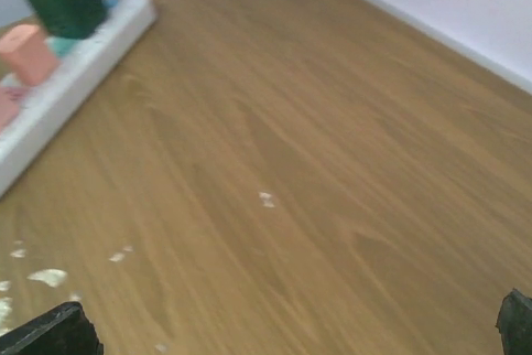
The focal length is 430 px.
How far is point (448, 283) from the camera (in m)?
0.294
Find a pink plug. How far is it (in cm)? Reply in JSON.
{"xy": [23, 49], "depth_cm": 40.3}
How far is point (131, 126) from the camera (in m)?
0.422
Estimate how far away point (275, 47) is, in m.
0.481
